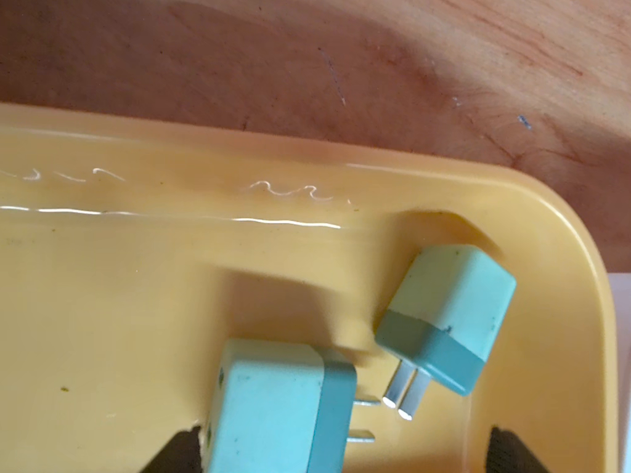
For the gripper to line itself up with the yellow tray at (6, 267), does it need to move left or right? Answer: left
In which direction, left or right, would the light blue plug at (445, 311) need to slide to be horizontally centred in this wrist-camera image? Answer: left
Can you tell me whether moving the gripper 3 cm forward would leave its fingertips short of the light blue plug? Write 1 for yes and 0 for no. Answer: 1
